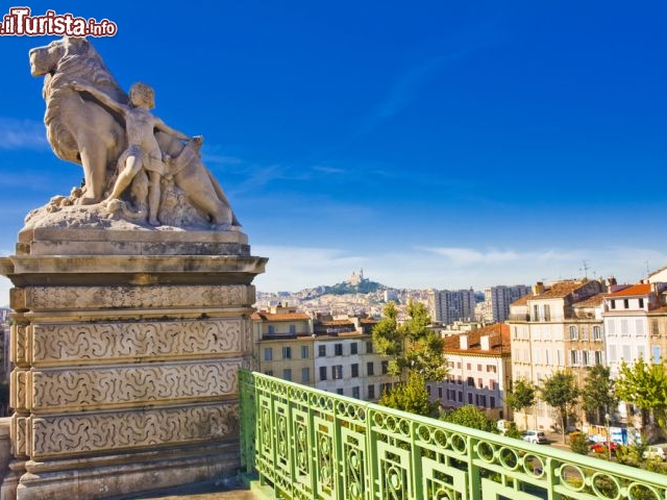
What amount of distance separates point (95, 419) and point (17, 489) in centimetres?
67

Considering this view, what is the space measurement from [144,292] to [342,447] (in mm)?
2086

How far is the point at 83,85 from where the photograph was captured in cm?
493

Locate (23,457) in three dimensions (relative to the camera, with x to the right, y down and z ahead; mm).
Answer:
(-2257, 1514, 4246)

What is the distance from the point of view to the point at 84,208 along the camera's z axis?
4.56 meters

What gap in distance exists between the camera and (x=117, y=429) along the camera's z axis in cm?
433

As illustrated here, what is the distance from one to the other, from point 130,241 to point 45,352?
3.28ft

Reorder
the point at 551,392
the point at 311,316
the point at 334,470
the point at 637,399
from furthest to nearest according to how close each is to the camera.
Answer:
the point at 311,316, the point at 551,392, the point at 637,399, the point at 334,470

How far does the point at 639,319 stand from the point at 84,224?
1522 inches

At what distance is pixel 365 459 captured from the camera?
3021 millimetres

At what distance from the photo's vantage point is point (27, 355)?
423 cm

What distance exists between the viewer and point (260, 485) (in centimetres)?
422

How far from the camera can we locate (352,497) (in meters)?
3.19

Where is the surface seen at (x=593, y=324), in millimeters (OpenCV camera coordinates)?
(17891, 5132, 39998)

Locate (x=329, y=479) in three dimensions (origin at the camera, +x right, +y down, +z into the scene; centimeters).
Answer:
(-2, 137, 348)

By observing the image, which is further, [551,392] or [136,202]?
[551,392]

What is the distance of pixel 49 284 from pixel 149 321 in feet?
2.48

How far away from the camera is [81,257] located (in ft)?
14.0

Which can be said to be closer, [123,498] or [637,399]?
[123,498]

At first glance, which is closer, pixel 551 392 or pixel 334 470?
pixel 334 470

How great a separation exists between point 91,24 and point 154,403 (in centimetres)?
407

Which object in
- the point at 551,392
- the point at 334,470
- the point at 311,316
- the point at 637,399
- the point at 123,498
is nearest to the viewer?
the point at 334,470

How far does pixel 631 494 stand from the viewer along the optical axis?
1.68 meters
